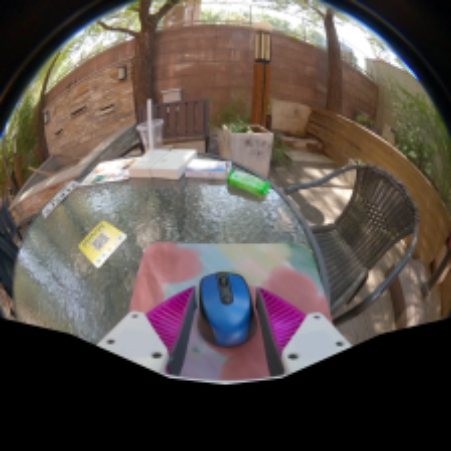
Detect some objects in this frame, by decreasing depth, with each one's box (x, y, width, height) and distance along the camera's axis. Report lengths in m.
1. stone planter: [217, 125, 57, 52]; 1.573 m
2. wooden bench: [137, 99, 72, 52]; 0.955 m
3. clear plastic cup: [137, 119, 26, 34]; 0.436 m
4. white box: [185, 159, 47, 20]; 0.400 m
5. white box: [129, 149, 68, 30]; 0.398 m
6. green plastic packet: [228, 169, 42, 26]; 0.363 m
7. yellow QR code card: [79, 221, 48, 47]; 0.258 m
8. colorful mouse pad: [129, 242, 203, 139]; 0.230 m
9. blue computer mouse: [197, 272, 59, 74]; 0.152 m

